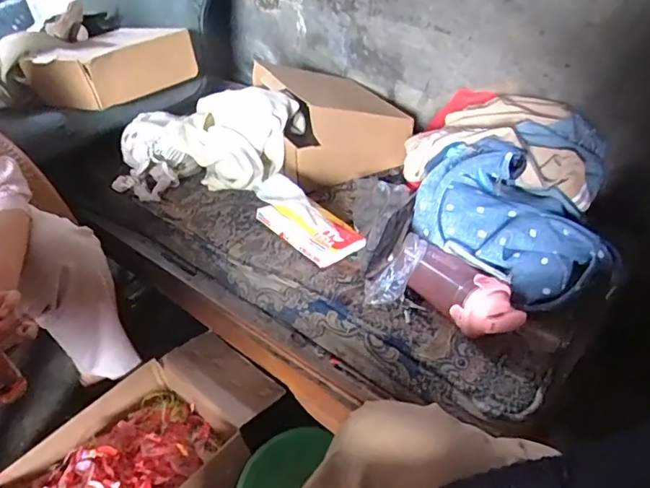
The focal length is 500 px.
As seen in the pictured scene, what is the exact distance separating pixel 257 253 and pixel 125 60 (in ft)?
1.51

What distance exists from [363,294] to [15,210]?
1.720ft

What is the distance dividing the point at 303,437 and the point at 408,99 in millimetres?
705

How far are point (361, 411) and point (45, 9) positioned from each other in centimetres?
191.2

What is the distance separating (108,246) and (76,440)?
0.35m

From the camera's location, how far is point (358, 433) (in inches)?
17.82

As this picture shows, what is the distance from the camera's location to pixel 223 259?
849mm

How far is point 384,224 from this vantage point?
90.1 centimetres

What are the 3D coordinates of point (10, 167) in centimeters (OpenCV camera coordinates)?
(-47.5, -11.6, 75.6)

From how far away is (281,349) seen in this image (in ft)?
2.52

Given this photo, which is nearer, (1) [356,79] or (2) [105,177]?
(2) [105,177]

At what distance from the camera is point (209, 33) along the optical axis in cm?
126.6

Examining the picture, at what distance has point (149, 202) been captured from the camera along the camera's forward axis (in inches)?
37.42

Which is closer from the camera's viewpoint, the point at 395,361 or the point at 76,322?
the point at 395,361

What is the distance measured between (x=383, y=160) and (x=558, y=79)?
33.1 centimetres

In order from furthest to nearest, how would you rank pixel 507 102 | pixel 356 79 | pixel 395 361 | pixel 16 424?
pixel 356 79 → pixel 16 424 → pixel 507 102 → pixel 395 361

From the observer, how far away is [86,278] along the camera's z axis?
769 mm

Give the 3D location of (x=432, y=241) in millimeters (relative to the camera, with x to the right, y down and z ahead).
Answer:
(169, -4, 786)

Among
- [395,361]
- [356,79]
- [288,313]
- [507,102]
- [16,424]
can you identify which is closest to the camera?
[395,361]

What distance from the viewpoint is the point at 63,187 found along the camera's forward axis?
1003mm

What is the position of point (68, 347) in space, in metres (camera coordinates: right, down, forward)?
(-0.443, 0.179, 0.866)

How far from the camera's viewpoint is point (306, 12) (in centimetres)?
110.3
